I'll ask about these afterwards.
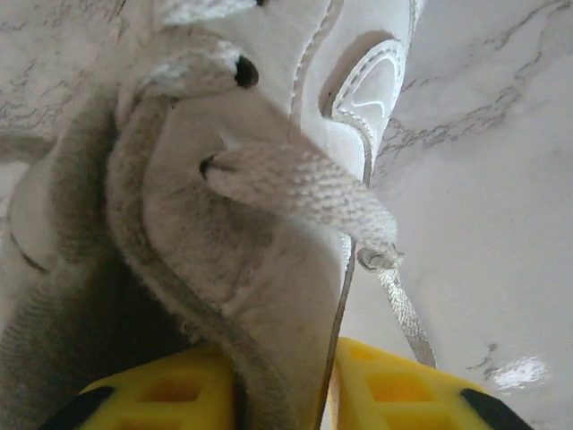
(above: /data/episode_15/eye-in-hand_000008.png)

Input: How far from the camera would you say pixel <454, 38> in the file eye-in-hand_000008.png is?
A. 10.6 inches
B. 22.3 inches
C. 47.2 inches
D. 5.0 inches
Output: D. 5.0 inches
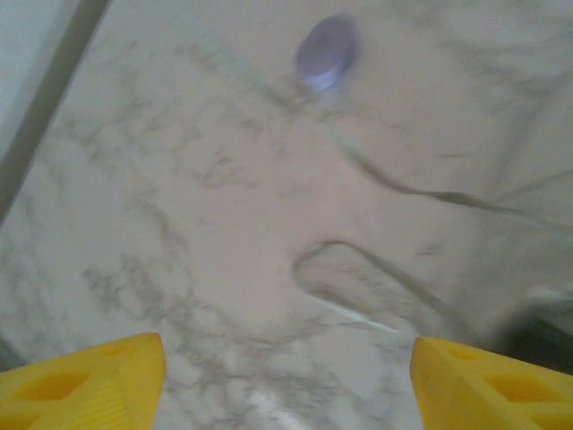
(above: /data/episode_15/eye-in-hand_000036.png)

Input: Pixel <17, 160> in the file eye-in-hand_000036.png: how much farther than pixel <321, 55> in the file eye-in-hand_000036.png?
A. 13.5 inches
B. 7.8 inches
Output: B. 7.8 inches
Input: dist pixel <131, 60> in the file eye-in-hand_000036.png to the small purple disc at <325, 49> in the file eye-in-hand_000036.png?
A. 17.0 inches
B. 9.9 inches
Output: B. 9.9 inches
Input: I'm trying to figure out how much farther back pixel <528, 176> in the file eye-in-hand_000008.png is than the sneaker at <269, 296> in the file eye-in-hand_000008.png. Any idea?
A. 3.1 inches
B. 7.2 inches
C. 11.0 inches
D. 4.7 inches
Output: A. 3.1 inches
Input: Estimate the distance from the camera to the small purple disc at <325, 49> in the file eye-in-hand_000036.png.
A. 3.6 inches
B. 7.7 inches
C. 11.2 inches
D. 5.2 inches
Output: C. 11.2 inches
